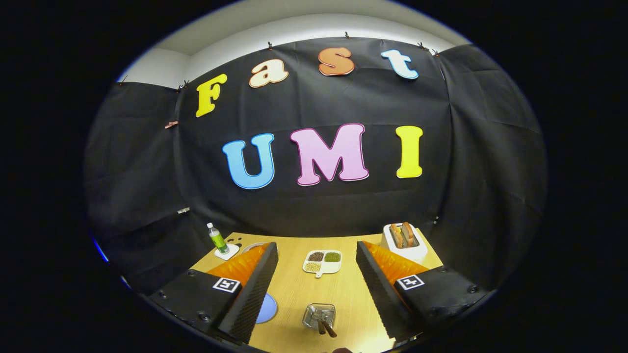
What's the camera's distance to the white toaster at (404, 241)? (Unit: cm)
44.1cm
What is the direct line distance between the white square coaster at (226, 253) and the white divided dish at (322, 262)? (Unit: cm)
52.0cm
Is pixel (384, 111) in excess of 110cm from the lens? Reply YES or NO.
NO
